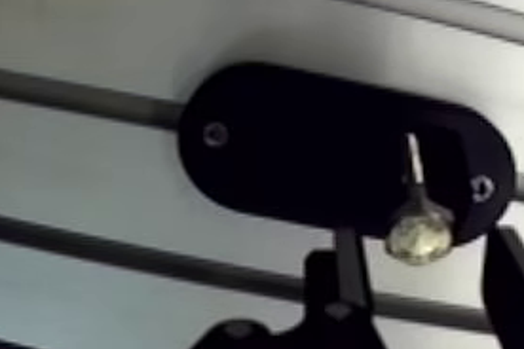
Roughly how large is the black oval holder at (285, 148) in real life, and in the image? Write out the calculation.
Physical size ≈ 10.5 cm
Opposite edges: (175, 122), (514, 187)
Size in the image = sqrt((514 - 175)^2 + (187 - 122)^2) = 345 px
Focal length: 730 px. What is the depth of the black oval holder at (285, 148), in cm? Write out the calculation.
Distance from the camera = focal length * physical size / size in the image = 730 * 10.5 / 345 = 22.2 cm
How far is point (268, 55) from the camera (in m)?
0.216
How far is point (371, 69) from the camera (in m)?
0.218
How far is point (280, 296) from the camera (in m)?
0.244
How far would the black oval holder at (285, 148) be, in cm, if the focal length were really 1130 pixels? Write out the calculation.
Distance from the camera = focal length * physical size / size in the image = 1130 * 10.5 / 345 = 34.4 cm
